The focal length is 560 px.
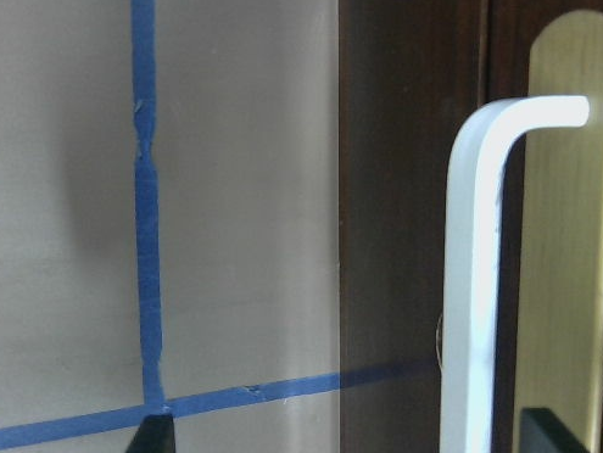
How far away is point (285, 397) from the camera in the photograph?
300 millimetres

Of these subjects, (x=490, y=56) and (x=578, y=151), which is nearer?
(x=578, y=151)

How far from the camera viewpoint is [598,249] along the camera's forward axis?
135 mm

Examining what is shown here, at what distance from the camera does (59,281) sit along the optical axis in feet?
0.827

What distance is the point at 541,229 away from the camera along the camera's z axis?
0.497ft

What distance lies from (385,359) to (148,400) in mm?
117

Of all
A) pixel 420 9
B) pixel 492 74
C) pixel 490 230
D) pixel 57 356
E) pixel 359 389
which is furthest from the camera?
pixel 359 389

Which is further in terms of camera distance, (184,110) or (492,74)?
(184,110)

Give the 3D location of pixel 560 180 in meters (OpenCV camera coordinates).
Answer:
(0.066, -0.012, 0.144)

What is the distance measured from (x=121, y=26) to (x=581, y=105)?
191 millimetres

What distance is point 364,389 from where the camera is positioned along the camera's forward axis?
0.278 metres

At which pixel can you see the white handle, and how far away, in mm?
(473, 291), 138 mm

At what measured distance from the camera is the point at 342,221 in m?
0.287

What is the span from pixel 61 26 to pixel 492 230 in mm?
198

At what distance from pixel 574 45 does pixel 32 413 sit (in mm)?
259

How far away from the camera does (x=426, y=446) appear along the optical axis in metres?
0.228

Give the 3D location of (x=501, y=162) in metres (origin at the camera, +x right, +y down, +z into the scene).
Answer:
(0.047, -0.015, 0.134)

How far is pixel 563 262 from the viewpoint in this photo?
0.145 metres

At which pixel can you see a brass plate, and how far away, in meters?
(578, 207), 0.140 meters
